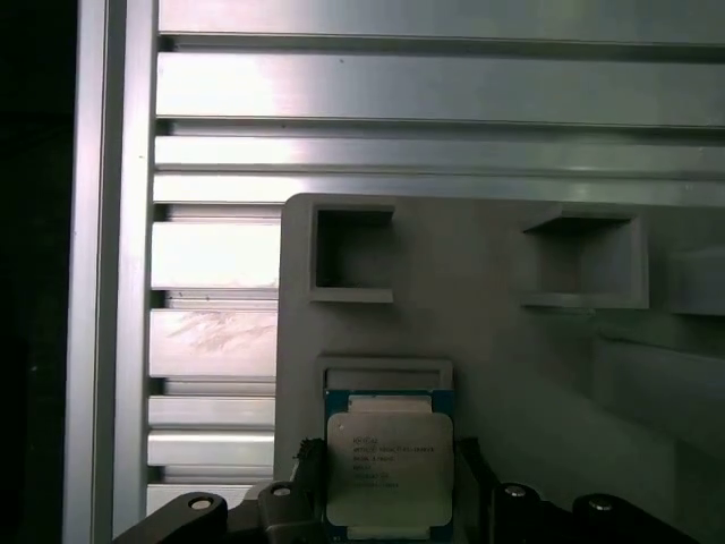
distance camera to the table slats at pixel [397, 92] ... 20.8 cm
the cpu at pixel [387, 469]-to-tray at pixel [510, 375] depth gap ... 4.9 cm
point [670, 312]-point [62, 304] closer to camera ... point [670, 312]
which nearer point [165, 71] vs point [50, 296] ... point [165, 71]
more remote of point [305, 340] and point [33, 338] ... point [33, 338]
